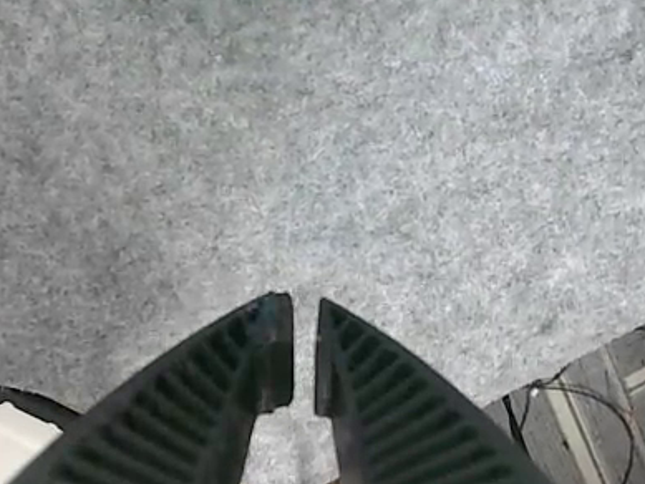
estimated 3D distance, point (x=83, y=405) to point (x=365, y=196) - 11.9 cm
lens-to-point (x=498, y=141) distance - 25.5 cm
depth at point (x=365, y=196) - 25.3 cm
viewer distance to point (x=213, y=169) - 24.2 cm
